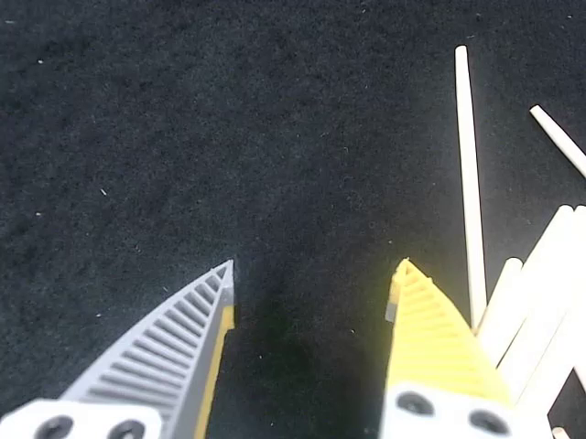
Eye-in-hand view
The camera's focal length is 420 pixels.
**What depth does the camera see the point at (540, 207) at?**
Looks like 17.8 centimetres.

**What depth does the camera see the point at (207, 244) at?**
Looks like 15.2 centimetres.

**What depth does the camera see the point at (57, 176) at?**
Looks like 14.9 centimetres.

